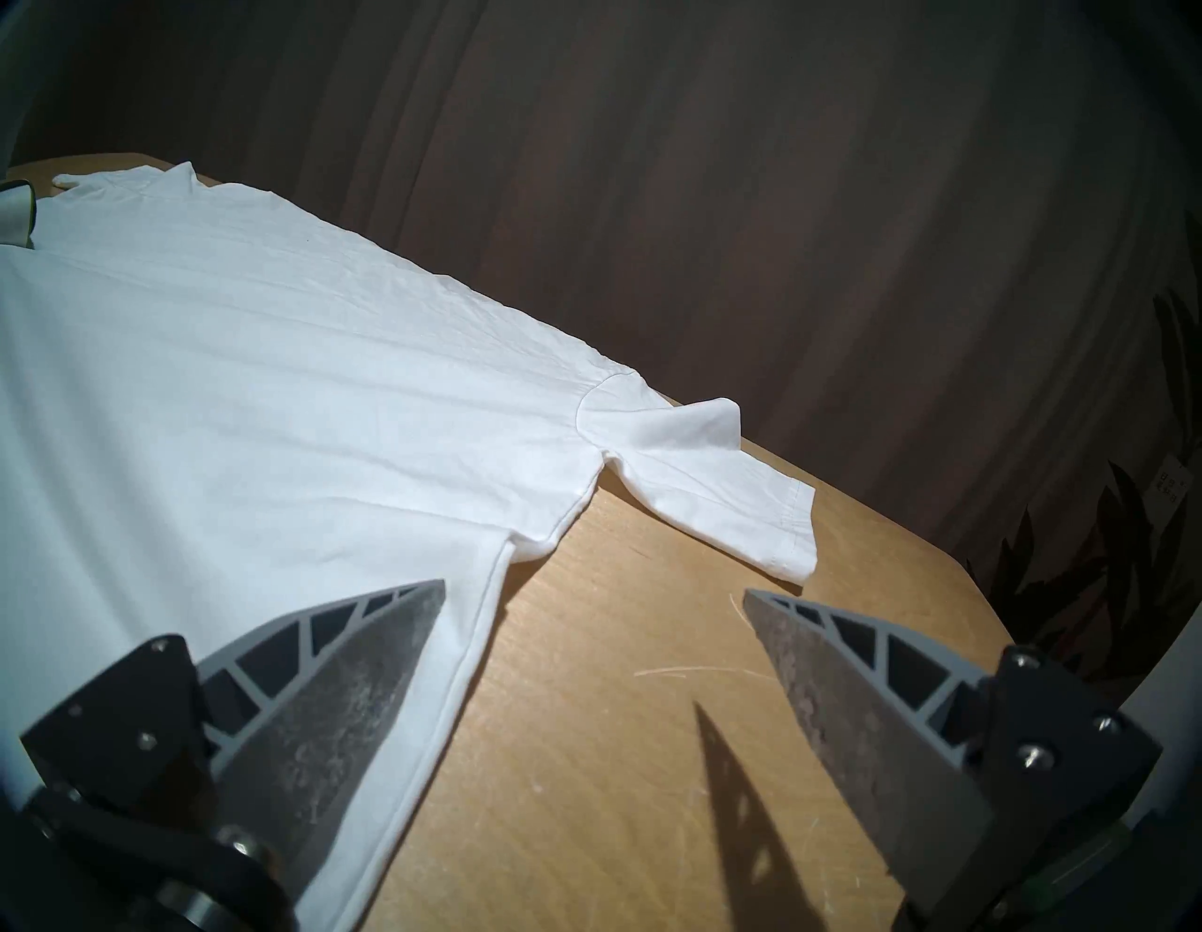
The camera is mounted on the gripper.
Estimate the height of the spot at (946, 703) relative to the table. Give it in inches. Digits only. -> 3.0
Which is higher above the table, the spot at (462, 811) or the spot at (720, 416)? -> spot at (720, 416)
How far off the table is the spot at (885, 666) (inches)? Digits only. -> 2.7
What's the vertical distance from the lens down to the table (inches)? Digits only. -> 4.3
